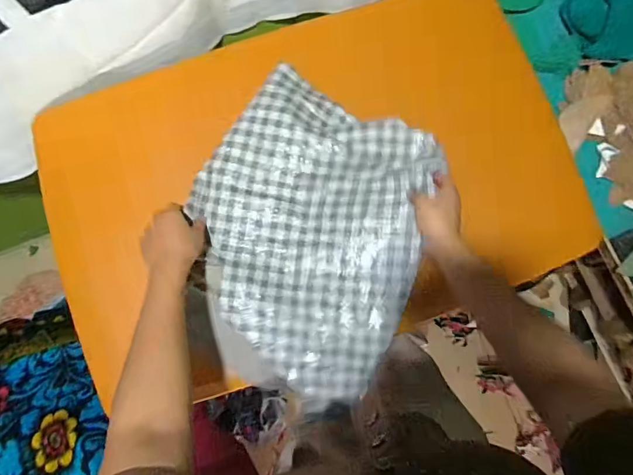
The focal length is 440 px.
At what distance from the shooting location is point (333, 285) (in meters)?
0.611

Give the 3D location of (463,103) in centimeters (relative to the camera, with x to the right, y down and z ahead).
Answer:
(28.5, -26.1, 86.5)

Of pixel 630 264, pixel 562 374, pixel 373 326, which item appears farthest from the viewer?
pixel 630 264

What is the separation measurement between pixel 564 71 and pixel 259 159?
1.856 ft

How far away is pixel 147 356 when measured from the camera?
41.7 cm

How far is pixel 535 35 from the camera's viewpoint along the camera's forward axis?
797 mm

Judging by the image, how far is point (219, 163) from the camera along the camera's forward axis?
62.5 centimetres

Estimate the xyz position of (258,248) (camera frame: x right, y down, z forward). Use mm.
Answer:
(-80, 15, 617)

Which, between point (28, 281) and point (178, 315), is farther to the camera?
point (28, 281)

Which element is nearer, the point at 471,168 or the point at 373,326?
the point at 373,326

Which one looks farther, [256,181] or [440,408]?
[440,408]

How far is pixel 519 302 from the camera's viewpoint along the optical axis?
0.478 metres

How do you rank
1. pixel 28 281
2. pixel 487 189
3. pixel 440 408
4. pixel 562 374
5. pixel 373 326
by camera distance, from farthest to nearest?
pixel 28 281 > pixel 440 408 > pixel 487 189 > pixel 373 326 > pixel 562 374

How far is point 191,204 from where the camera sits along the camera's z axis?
61.1cm

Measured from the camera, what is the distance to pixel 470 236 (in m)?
0.921

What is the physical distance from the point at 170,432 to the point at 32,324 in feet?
2.209

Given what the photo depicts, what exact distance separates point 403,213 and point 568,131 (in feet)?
1.254

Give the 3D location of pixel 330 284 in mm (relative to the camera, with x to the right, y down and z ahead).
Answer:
(19, 64, 612)

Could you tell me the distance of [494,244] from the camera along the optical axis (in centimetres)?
89.4

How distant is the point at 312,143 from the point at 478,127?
0.415 metres

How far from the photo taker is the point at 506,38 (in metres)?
0.749

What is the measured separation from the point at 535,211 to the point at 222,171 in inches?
22.58

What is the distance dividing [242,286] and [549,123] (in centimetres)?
58.1
